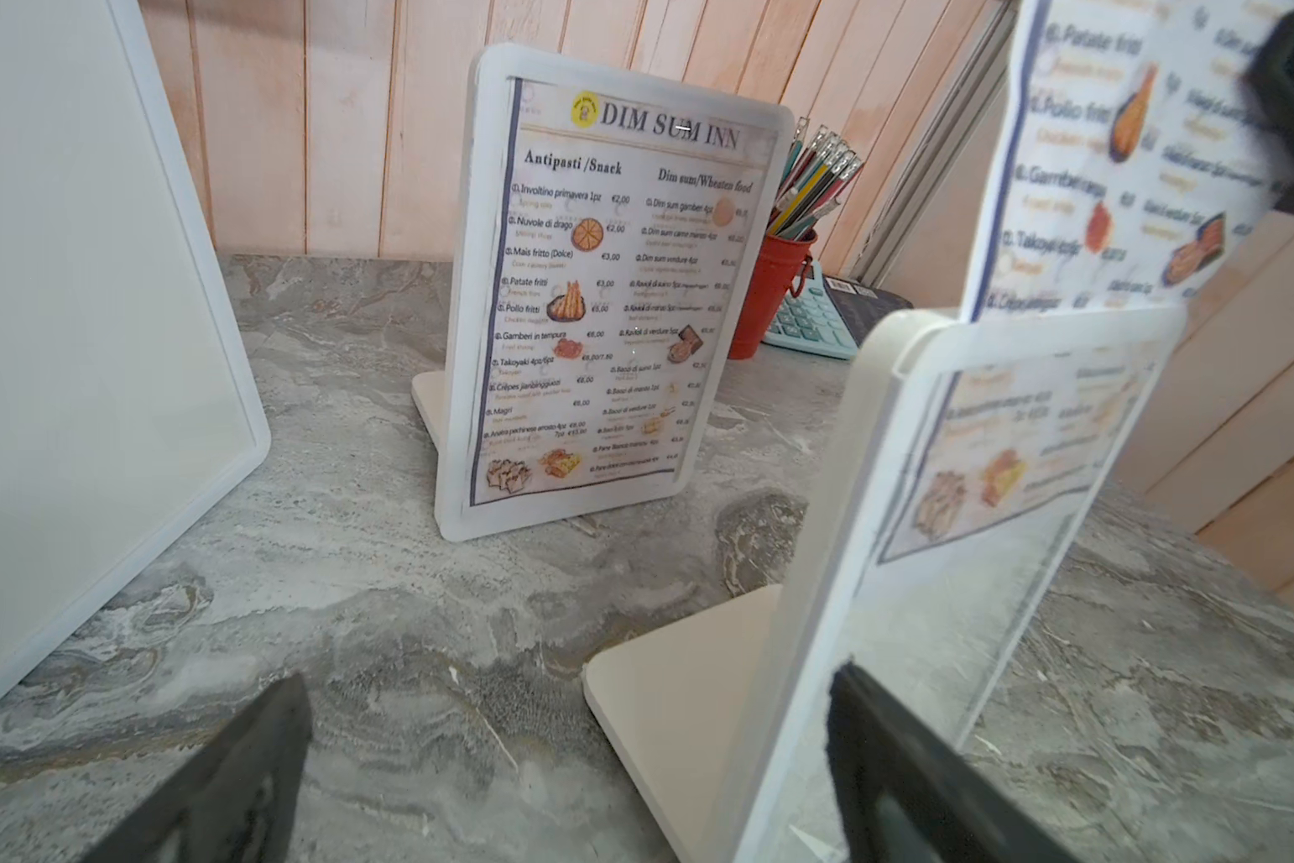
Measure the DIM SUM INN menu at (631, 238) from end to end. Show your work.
True size: about 18.9 cm
Endpoints: (602, 483), (648, 105)
Size in the image = sqrt((648 - 602)^2 + (483 - 105)^2) = 381 px
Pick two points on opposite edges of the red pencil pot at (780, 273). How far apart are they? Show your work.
True size: about 11.1 cm
Endpoints: (752, 356), (791, 241)
Size in the image = sqrt((791 - 752)^2 + (356 - 241)^2) = 121 px
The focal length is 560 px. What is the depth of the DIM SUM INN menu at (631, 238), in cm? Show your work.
Depth = focal length * true size / size in the image = 560 * 18.9 / 381 = 27.8 cm
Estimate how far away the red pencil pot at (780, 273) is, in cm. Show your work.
Depth = focal length * true size / size in the image = 560 * 11.1 / 121 = 51.4 cm
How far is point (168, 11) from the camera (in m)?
0.373
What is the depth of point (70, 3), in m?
0.186
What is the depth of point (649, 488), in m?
0.354
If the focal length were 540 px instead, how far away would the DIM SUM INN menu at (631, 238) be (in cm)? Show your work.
Depth = focal length * true size / size in the image = 540 * 18.9 / 381 = 26.8 cm
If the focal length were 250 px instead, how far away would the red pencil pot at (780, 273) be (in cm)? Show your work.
Depth = focal length * true size / size in the image = 250 * 11.1 / 121 = 22.9 cm
